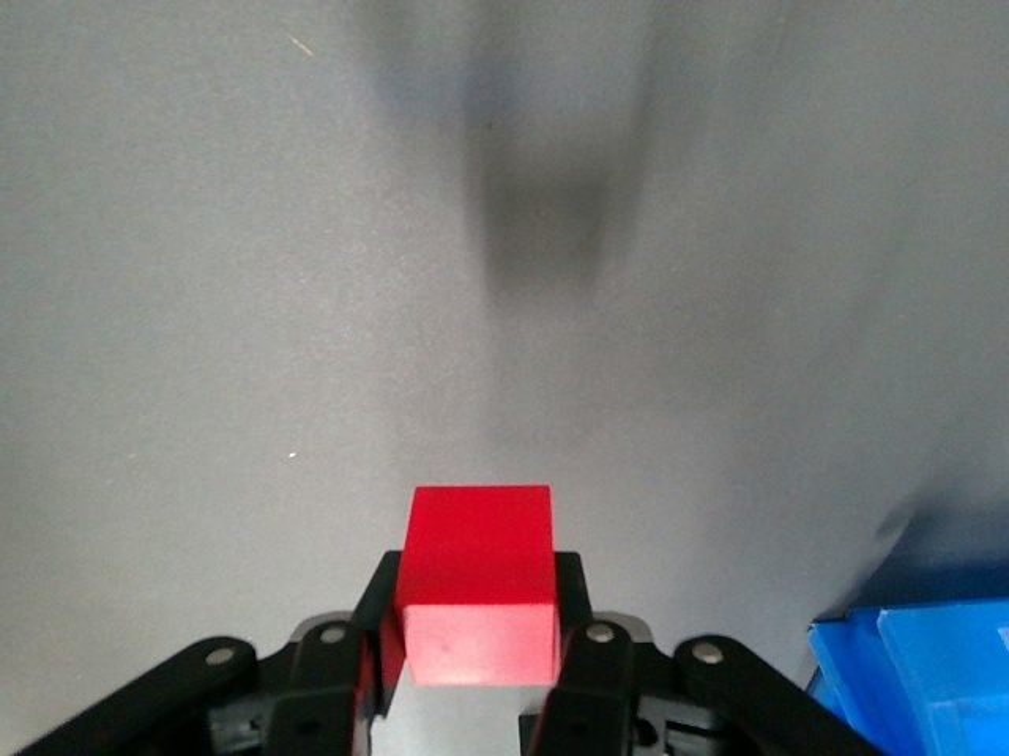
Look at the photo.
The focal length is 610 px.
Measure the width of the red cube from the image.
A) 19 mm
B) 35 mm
B)

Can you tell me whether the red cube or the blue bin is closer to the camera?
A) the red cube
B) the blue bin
A)

